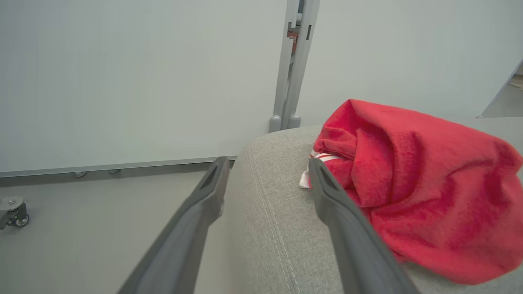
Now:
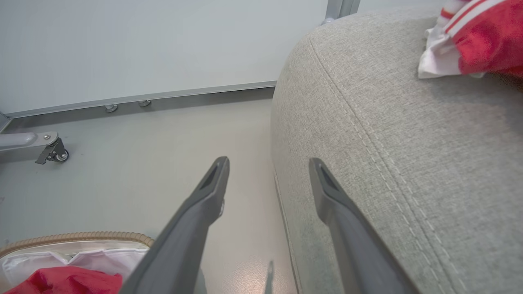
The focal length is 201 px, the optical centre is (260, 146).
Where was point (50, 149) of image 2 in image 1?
[12, 214]
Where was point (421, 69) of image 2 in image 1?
[299, 184]
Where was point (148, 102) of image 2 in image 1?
[118, 169]
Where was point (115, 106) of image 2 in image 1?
[84, 172]
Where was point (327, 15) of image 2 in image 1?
[274, 113]
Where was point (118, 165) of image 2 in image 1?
[79, 232]
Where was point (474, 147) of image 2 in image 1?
[317, 231]
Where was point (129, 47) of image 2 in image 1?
[112, 127]
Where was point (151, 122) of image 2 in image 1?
[118, 189]
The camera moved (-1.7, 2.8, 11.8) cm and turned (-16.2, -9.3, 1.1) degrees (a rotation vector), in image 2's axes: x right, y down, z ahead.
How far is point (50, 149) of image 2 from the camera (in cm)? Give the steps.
Same point in image 1: (12, 214)
Lens distortion: too large to triangulate
Estimated depth ≈ 49.9 cm
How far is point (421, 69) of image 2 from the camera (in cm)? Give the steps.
Same point in image 1: (299, 184)
Lens distortion: small
With the camera's turn undone = (299, 184) rotated by (16.2, 9.3, -1.1) degrees = (334, 126)
Disparity in x = 334 − 421 = -87 px
Pixels from centre = 334 − 260 = 74 px
Depth = (focal length × move right − pixels from centre × move ahead) ÷ disparity = (201 × (-1.7) − 74 × 11.8) ÷ (-87) = (-341.7 − 873.2) ÷ (-87) = -1214.9 ÷ (-87) = 14.0 cm
